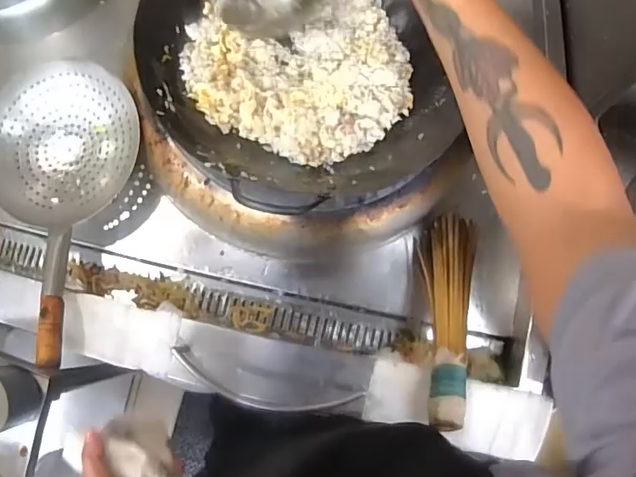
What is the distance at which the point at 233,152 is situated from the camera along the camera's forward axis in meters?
0.645

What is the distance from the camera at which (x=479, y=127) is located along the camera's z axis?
346mm

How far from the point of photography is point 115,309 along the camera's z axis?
666 millimetres

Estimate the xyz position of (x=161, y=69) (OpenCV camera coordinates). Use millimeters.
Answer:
(-193, -215, 623)

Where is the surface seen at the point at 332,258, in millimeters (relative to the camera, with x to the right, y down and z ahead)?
(21, 29, 776)

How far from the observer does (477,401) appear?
2.180 ft

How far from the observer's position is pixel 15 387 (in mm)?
604

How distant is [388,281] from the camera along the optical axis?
794 mm

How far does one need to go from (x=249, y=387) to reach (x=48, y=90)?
0.528m

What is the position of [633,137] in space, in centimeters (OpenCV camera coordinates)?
(52.0, -15.3, 73.1)

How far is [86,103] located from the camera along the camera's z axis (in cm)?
72.2

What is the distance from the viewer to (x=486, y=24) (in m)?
0.319

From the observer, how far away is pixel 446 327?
67.4cm
